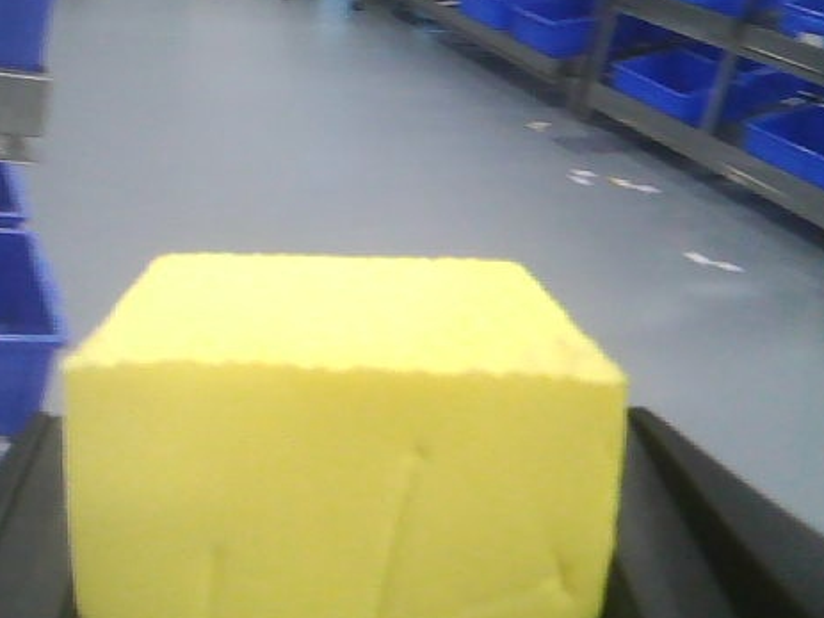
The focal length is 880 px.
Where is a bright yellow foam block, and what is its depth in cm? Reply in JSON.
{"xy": [344, 463], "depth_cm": 7.9}
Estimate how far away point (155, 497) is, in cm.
7.9
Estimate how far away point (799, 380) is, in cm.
244.9
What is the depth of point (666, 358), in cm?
244.0
